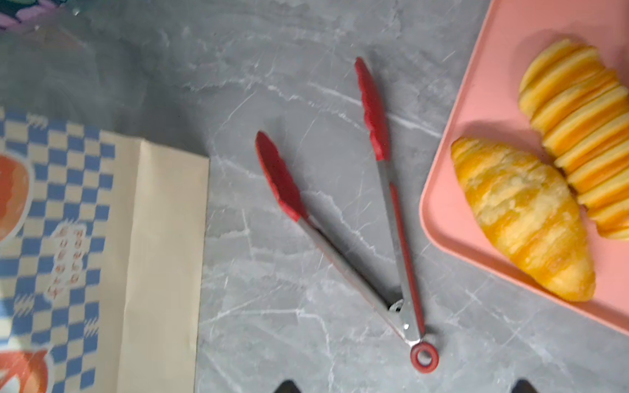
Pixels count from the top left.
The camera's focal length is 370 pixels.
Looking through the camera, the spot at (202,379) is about 41.4 cm away.
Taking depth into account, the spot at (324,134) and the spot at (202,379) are 26.3 cm apart.
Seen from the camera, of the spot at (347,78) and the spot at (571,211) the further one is the spot at (347,78).
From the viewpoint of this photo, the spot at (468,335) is 28.1 cm away.
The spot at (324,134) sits 36.9 cm from the camera.
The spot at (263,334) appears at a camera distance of 38.2 cm.
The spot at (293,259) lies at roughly 37.3 cm from the camera.
